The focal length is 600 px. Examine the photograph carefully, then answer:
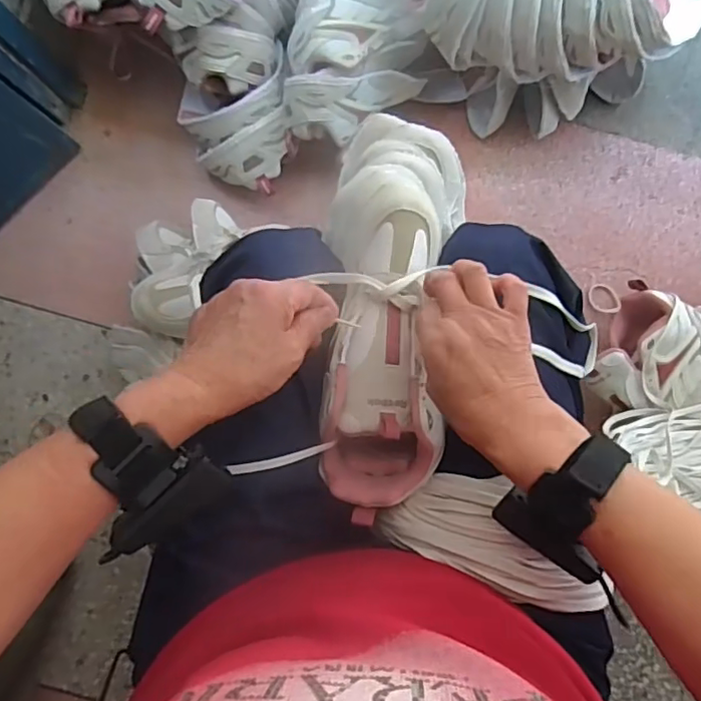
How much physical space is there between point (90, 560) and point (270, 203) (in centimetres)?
61.7

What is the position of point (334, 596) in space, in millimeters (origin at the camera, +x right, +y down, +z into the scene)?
(-9, 154, 381)

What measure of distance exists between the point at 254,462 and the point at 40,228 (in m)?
0.736

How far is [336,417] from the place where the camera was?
1.394 feet

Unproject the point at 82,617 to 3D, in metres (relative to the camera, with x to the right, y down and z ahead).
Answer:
(-0.406, 0.407, 0.945)

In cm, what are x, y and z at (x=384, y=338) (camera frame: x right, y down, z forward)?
(2.5, -0.9, 43.2)

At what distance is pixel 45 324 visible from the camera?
0.969 metres

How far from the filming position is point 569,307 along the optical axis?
0.486 m

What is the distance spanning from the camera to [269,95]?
88.5cm

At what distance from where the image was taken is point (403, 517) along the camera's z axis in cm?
44.9

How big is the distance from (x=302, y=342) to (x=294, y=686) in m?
0.202

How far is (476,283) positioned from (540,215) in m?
0.605

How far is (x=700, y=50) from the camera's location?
39.32 inches

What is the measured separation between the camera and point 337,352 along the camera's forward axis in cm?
43.3

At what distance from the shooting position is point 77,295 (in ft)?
3.169

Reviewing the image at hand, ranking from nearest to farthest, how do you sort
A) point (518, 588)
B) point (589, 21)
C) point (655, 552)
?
1. point (655, 552)
2. point (518, 588)
3. point (589, 21)

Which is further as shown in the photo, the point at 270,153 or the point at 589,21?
the point at 270,153

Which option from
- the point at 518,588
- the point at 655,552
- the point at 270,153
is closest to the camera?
the point at 655,552

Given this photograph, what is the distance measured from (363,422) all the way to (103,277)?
2.265 ft

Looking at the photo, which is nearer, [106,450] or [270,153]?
[106,450]

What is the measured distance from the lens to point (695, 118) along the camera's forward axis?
97.2 centimetres

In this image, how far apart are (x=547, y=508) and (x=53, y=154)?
2.958 feet

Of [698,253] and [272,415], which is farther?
[698,253]
